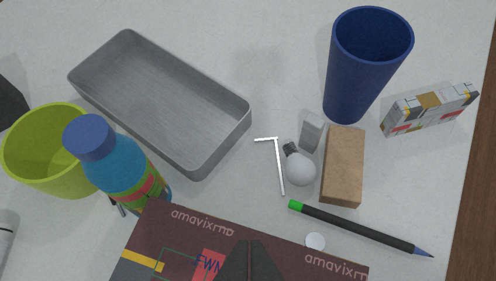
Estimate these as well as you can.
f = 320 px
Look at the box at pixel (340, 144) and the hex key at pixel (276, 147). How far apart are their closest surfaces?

approx. 1.3 in

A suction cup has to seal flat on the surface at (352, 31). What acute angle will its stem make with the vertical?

approx. 85°

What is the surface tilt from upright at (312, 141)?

approx. 0°

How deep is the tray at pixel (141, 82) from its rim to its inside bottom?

approx. 1.1 in

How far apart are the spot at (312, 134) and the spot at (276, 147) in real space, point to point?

approx. 1.9 in

